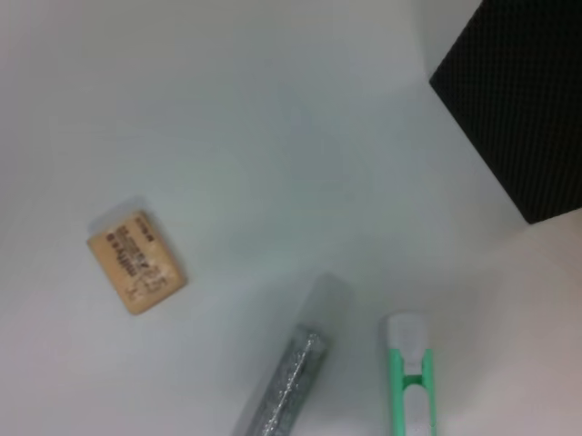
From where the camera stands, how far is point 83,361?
0.659 ft

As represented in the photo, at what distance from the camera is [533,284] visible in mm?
214

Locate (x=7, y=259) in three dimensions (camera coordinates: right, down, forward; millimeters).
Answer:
(-107, 15, 205)

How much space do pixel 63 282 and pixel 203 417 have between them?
71mm

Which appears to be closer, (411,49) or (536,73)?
(536,73)

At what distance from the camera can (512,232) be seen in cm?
21.6

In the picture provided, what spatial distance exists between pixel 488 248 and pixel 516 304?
0.92 inches

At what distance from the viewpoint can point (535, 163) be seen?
191mm

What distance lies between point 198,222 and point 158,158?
0.030m

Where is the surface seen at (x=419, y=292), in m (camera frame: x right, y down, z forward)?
(0.047, 0.028, 0.211)

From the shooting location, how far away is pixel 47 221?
0.684 feet

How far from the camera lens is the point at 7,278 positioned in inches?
8.05

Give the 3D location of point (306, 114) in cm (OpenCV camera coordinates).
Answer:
(0.4, -4.2, 22.0)

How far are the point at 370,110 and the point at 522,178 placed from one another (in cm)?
6.3

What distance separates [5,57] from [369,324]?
17.6cm

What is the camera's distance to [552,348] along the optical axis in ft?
0.689

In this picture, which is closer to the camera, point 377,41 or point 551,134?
point 551,134

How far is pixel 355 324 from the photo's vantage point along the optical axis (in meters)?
0.208

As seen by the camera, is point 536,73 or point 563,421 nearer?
point 536,73

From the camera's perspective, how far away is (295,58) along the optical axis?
0.224 meters

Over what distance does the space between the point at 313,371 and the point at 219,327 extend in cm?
3.8
